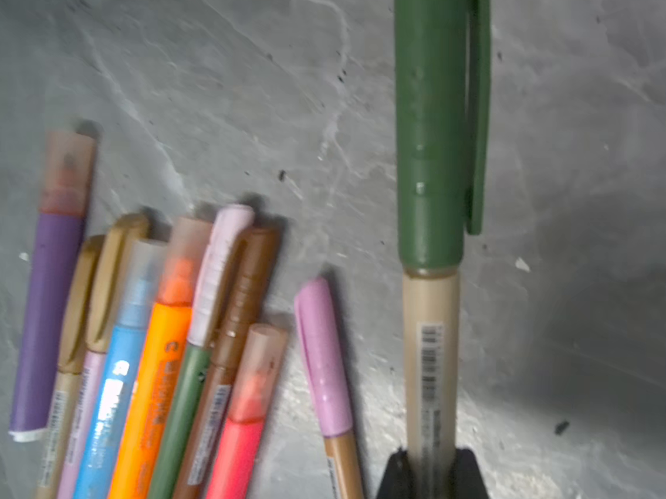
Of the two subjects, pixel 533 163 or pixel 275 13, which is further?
pixel 275 13

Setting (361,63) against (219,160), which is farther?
(219,160)

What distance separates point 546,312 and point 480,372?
0.034 m

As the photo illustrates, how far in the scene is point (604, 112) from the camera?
132mm

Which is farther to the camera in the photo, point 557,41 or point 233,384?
point 233,384

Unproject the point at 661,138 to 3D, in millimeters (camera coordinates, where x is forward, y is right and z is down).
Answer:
(124, 122, -39)

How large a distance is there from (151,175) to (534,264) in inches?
7.03

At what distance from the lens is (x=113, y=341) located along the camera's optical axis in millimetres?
199

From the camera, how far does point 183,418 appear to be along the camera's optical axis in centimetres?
19.0

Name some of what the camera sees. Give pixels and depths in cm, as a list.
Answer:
- green cap [434, 89]: 6.4 cm

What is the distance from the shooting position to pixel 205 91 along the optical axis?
0.656 feet

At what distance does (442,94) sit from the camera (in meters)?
0.064

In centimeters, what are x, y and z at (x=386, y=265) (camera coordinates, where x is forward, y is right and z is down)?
(16.5, 2.4, 0.6)

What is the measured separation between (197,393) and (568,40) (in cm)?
20.7

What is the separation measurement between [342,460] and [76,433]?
0.407 feet

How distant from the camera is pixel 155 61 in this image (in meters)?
0.211

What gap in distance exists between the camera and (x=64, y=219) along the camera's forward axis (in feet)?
0.707

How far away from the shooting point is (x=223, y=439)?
18.0 centimetres
